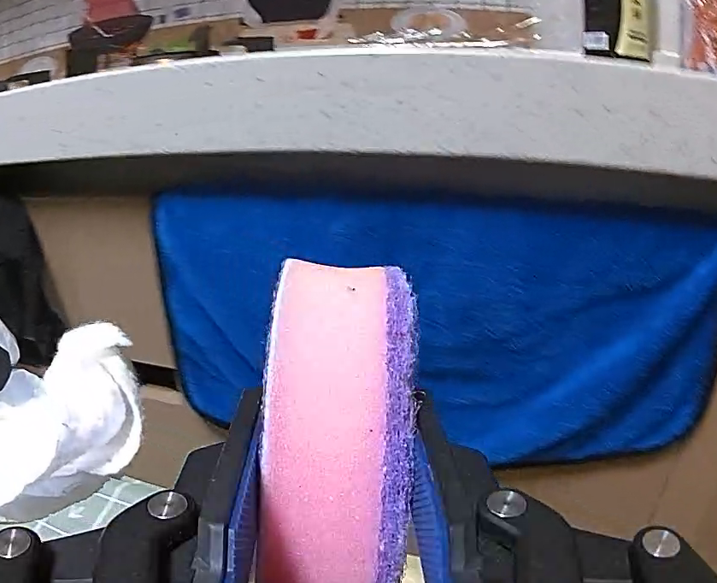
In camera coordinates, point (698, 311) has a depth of 25.8 centimeters.
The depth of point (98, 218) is 33.4 centimeters.
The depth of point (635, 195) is 25.4 centimeters.
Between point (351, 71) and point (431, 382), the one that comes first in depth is point (351, 71).
